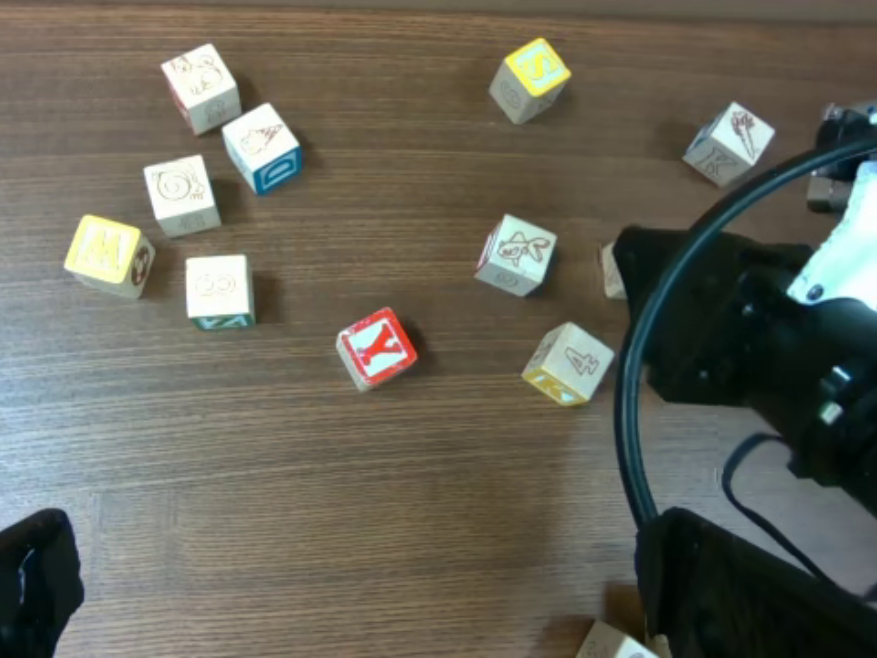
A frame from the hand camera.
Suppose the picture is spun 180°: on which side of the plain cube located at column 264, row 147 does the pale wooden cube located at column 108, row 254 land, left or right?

right

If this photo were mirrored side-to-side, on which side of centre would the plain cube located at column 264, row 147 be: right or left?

right

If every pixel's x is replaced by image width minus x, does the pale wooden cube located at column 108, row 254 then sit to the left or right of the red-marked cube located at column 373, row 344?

right

